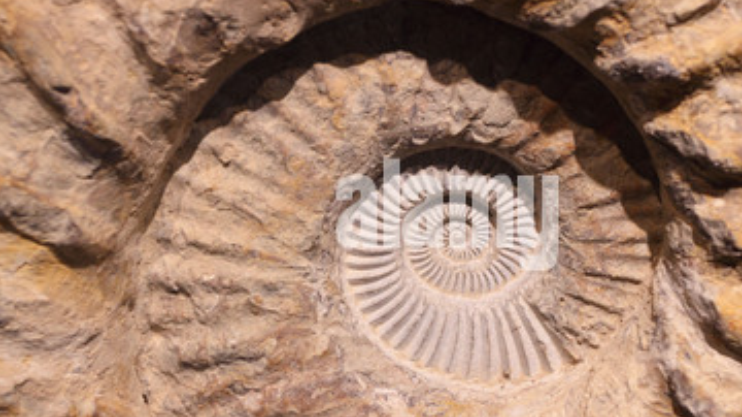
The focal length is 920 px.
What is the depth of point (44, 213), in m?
0.266
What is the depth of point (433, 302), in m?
0.336
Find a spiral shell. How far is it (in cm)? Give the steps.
Position in the image: (450, 271)
Edges: (392, 178), (518, 378)
Size in the image = sqrt((518 - 392)^2 + (378 - 178)^2) = 236 px
Real size ≈ 8.5 cm
Depth = focal length * real size / size in the image = 920 * 8.5 / 236 = 33.1 cm
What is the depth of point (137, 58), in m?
0.259
